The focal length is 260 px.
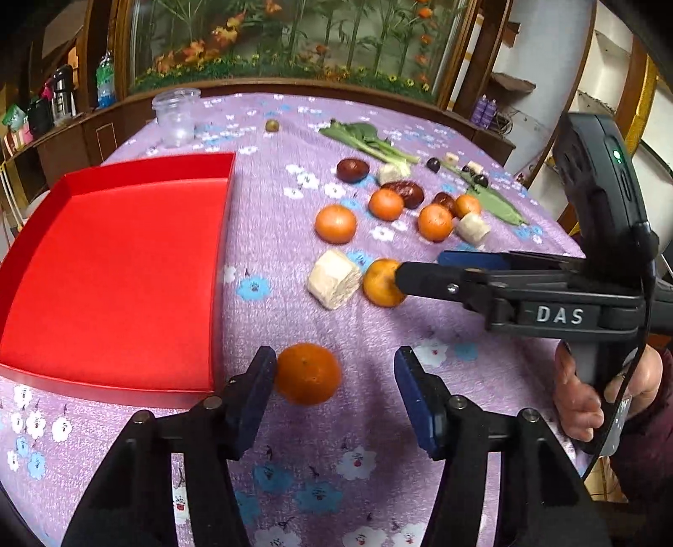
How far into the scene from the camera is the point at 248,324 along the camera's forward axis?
156 millimetres

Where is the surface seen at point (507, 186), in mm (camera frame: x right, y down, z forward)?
(353, -199, 418)

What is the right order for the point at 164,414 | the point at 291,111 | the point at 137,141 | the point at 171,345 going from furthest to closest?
the point at 291,111 → the point at 137,141 → the point at 171,345 → the point at 164,414

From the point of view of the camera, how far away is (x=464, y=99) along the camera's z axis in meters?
1.22

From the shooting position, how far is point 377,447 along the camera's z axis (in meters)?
0.12

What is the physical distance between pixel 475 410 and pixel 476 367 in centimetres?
11.5

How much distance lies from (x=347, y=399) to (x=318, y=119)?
498mm

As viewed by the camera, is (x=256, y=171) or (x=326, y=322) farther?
(x=256, y=171)

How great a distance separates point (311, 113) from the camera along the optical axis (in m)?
0.46

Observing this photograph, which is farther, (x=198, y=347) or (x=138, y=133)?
(x=138, y=133)

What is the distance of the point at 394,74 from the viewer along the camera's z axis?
1067 mm

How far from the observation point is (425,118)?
1.24m

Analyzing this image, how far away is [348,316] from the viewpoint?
0.563ft

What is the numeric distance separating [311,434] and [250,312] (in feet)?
0.28

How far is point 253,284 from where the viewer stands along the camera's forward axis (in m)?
0.18

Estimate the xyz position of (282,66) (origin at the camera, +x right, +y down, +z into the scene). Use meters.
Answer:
(-0.268, -1.082, 0.932)

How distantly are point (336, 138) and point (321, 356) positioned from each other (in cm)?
35.1

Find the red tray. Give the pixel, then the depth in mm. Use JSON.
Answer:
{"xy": [114, 269], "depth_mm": 152}
